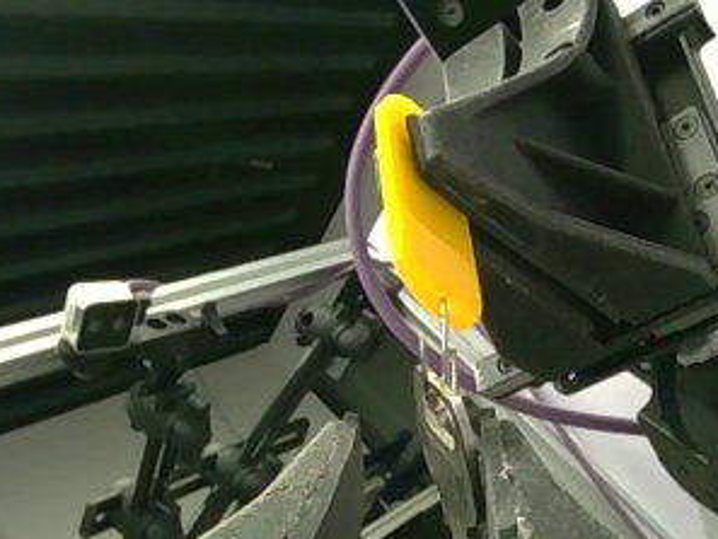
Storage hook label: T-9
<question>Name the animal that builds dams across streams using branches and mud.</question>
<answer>A beaver</answer>
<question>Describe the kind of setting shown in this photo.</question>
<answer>A robot workspace</answer>
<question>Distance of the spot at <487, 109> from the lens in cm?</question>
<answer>18.8 cm</answer>
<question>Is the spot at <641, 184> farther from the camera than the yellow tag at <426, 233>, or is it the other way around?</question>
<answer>the spot at <641, 184></answer>
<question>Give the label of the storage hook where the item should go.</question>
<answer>The item should go on the storage hook labelled T-9.</answer>
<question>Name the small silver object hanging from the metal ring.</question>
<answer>A key</answer>
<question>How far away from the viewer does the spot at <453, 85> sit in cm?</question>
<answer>26.4 cm</answer>
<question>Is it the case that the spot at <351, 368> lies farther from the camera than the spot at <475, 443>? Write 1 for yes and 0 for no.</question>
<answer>1</answer>
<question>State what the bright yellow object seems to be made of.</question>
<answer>The yellow object seems to be made of plastic.</answer>
